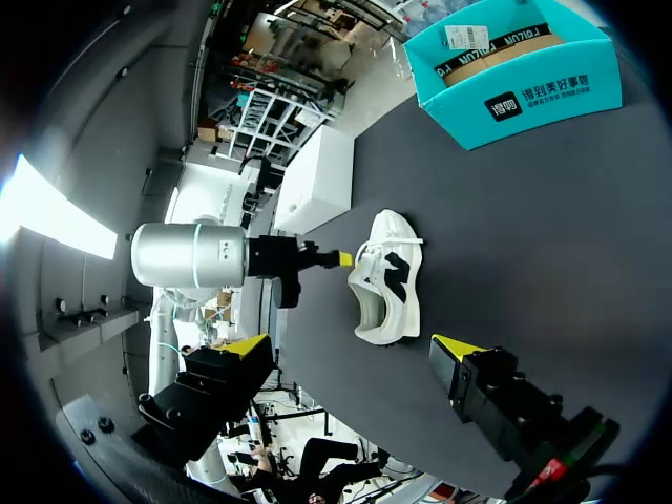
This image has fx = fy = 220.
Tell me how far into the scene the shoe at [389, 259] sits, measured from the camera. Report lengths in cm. About 42.2 centimeters
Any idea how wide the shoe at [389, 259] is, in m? About 0.132 meters
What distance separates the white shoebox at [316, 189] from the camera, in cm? About 61.9 centimeters
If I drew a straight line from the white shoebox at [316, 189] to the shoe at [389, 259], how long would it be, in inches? About 13.1 inches
